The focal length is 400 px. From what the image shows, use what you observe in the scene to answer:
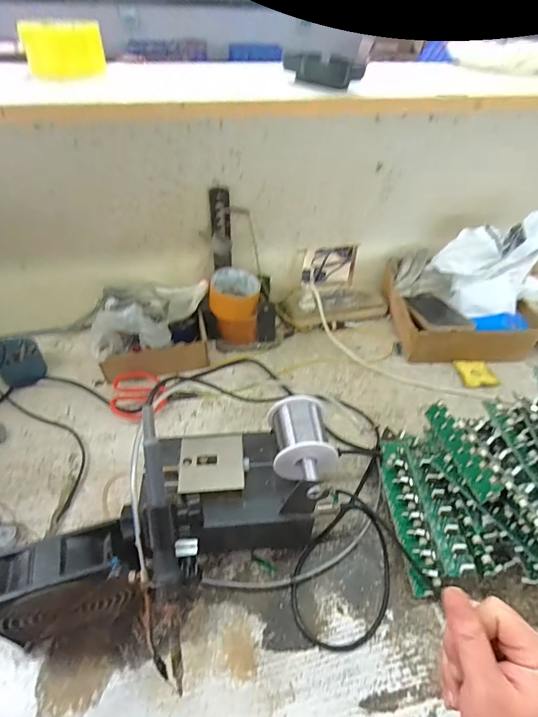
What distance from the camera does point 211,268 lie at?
0.678 m

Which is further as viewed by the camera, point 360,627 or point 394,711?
point 360,627

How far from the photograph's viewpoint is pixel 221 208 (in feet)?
2.006

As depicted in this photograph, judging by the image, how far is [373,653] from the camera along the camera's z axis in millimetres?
382

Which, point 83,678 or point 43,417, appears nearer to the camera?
point 83,678

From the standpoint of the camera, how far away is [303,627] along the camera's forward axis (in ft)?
1.297

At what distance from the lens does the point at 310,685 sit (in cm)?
36.4

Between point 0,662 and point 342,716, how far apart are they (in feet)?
1.024

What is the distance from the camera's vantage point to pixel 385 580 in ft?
1.391

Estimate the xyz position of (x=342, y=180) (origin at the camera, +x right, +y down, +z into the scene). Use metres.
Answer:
(0.118, -0.282, 0.640)

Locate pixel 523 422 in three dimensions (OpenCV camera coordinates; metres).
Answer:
(0.284, 0.072, 0.449)

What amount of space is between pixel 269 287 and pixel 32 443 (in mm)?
441

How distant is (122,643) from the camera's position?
38.2cm

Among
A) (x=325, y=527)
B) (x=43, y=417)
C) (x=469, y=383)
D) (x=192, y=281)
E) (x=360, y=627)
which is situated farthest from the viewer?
(x=192, y=281)

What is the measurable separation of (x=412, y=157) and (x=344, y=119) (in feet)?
0.430

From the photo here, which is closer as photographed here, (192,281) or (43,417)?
(43,417)

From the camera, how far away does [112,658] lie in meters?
0.375

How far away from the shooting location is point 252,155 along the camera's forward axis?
1.886 ft

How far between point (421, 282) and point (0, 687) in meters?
0.772

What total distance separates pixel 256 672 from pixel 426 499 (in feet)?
0.799

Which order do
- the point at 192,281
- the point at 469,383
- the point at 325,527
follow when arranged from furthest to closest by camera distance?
1. the point at 192,281
2. the point at 469,383
3. the point at 325,527

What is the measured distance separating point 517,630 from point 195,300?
0.538m

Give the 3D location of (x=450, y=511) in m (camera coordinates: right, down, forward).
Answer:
(0.194, 0.163, 0.430)
